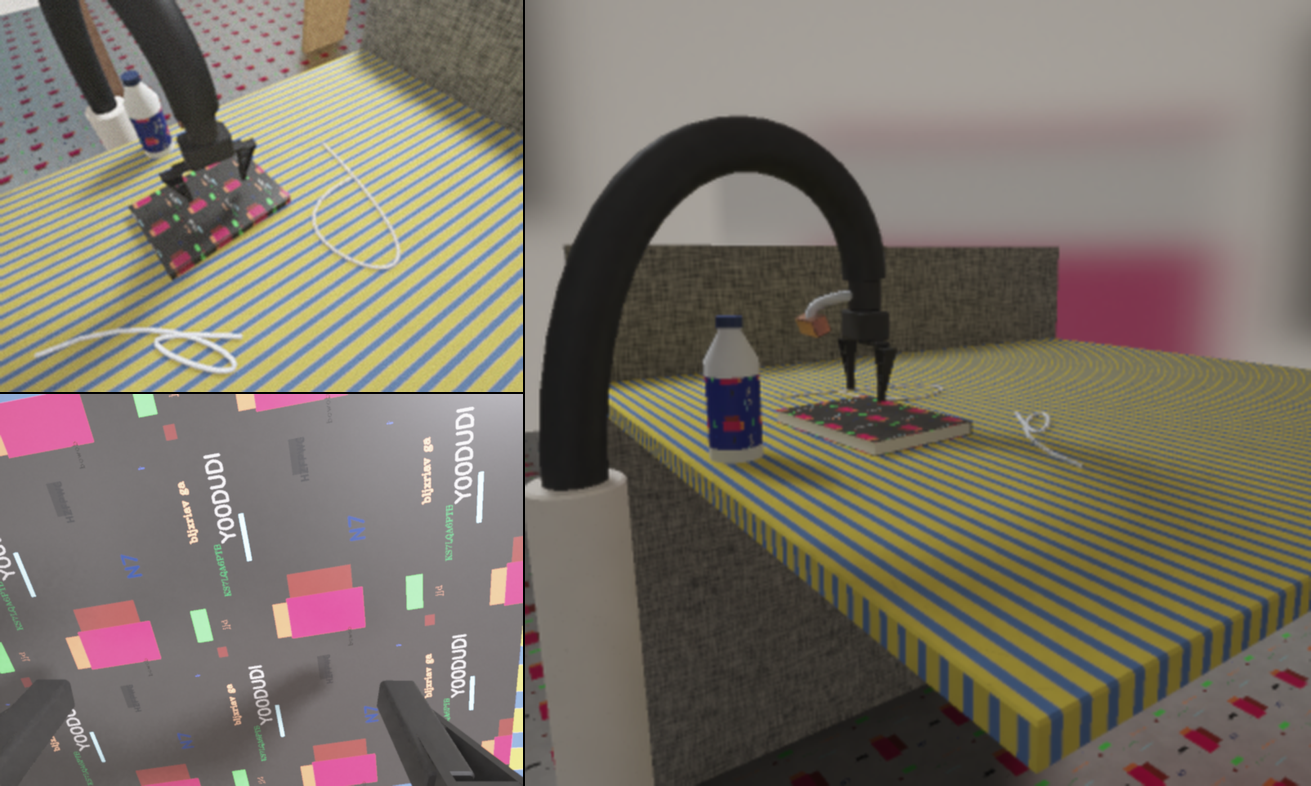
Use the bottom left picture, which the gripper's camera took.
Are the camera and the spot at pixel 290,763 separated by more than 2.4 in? Yes.
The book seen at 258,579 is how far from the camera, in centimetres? Looks like 11.8 cm.
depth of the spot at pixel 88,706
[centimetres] The depth is 13.5 cm.
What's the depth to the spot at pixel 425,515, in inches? About 4.4 in.
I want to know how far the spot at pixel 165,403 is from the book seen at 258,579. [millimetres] roughly 56 mm
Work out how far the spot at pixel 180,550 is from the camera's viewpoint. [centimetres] The spot at pixel 180,550 sits about 11.4 cm away.
